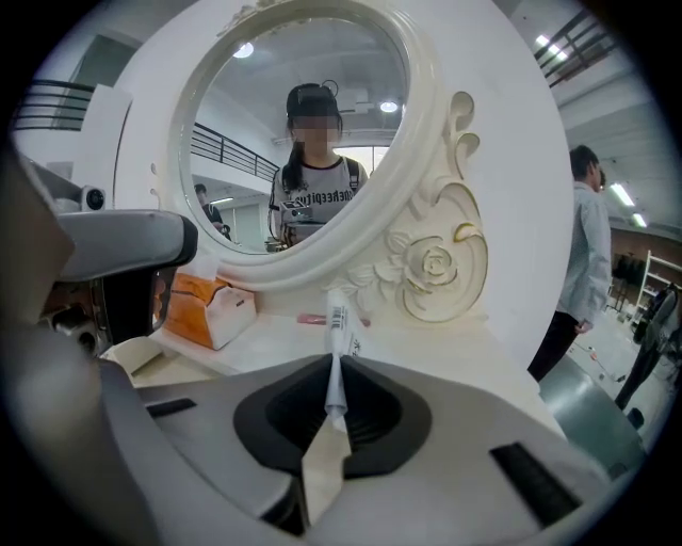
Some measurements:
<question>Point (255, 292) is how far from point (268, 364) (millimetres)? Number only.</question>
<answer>116</answer>
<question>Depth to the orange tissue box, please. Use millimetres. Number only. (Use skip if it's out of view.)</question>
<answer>144</answer>
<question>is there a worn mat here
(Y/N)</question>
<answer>N.</answer>
